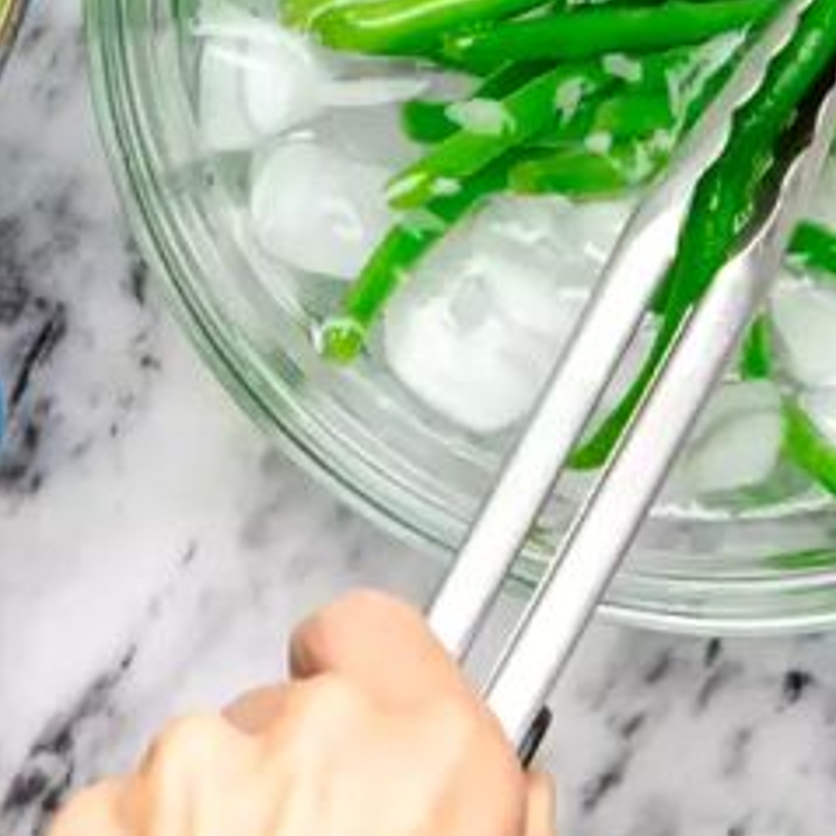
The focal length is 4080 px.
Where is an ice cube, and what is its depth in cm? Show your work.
Location: (487, 316)
Edges: (435, 411), (543, 201)
Span in the image = √((543 - 435)² + (411 - 201)²) = 236 px
Physical span ≈ 4.7 cm
Depth = focal length × physical span / span in the image = 4080 × 4.7 / 236 = 81.3 cm
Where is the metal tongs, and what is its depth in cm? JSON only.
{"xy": [659, 404], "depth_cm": 74.8}
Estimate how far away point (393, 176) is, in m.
0.806
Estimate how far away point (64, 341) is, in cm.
88.1
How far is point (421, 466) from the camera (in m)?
0.842
